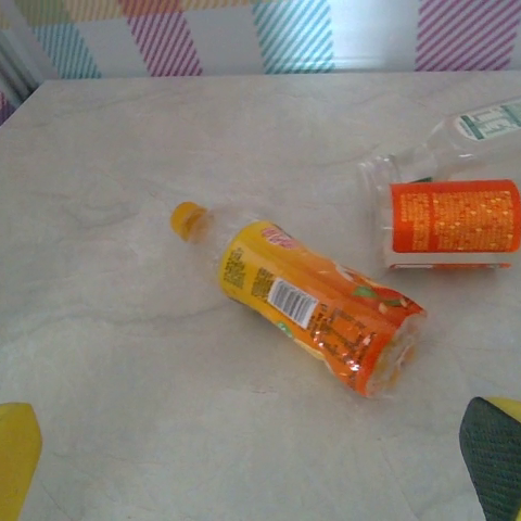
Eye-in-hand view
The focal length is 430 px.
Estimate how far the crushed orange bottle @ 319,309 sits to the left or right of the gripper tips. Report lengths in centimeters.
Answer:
Right by 4.2 cm.
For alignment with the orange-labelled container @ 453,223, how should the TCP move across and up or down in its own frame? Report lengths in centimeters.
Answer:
Right by 12.6 cm, then down by 2.1 cm.
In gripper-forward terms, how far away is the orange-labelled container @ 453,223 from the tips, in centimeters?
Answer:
Approx. 17.7 cm.
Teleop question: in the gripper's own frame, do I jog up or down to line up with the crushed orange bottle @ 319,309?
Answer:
Down.
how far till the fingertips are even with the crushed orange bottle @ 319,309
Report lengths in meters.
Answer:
Approx. 0.141 m.
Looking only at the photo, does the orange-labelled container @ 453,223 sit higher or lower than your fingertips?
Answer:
Higher.
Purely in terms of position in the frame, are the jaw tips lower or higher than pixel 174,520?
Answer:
Higher.
